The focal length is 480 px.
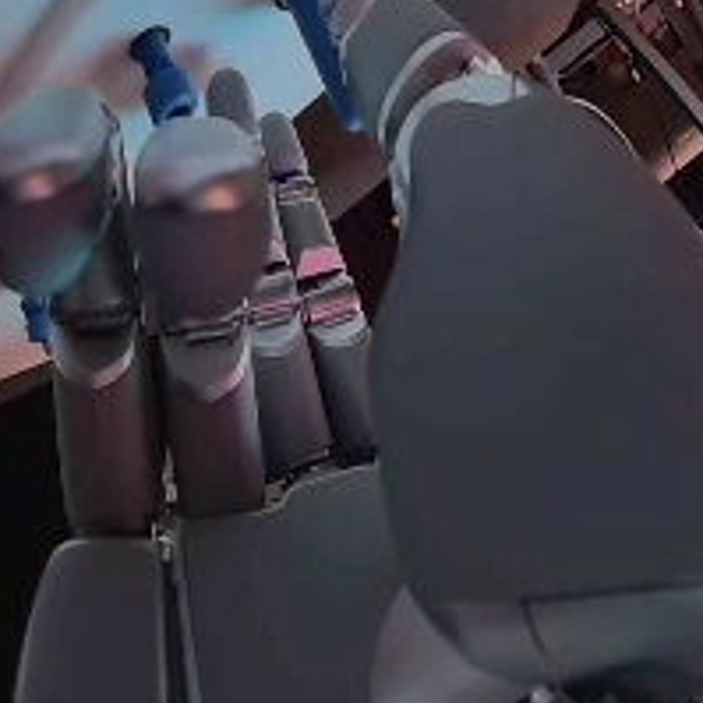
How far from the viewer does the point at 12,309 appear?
22.7 centimetres

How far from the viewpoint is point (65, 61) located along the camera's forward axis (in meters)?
0.10

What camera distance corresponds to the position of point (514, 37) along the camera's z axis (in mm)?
397

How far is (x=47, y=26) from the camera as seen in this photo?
8.9cm
